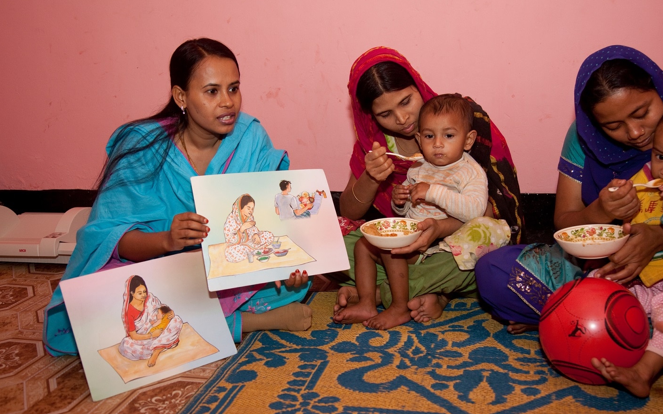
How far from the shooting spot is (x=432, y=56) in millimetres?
3046

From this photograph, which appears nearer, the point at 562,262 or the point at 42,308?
the point at 562,262

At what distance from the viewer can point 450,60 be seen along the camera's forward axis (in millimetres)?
3029

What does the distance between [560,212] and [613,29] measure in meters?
1.23

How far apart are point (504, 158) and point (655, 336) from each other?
3.07 feet

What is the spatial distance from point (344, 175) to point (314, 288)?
908 mm

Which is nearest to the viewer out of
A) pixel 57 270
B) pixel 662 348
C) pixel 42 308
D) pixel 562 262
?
pixel 662 348

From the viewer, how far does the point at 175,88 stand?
2221mm

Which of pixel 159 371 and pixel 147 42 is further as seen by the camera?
pixel 147 42

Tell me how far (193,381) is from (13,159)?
2895mm

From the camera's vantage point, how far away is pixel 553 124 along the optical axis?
3016 millimetres

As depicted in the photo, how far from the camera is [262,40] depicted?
326 cm

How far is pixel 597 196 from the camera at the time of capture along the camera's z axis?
6.88ft

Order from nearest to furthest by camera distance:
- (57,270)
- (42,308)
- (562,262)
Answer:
(562,262) → (42,308) → (57,270)

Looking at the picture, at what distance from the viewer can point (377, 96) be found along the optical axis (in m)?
2.25

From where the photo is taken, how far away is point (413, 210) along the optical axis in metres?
2.37

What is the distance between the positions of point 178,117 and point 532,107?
191 centimetres

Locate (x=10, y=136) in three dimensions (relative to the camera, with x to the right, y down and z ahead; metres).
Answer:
(-2.26, -0.50, 3.89)

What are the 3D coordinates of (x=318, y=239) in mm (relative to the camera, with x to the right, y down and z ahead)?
(-52, 127, 2121)

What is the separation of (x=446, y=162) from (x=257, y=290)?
3.04 feet

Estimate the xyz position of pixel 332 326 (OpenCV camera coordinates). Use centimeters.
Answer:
(0, 50, 225)

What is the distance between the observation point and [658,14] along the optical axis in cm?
271

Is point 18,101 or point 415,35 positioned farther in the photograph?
point 18,101
